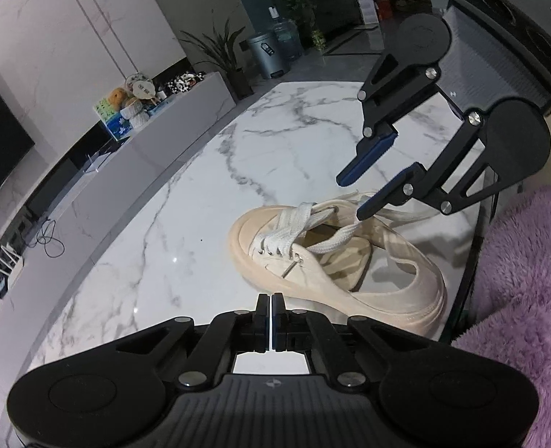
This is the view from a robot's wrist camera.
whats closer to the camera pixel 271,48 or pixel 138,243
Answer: pixel 138,243
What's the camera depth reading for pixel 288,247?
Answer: roughly 22.0 centimeters
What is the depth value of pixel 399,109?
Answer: roughly 15.0 centimeters
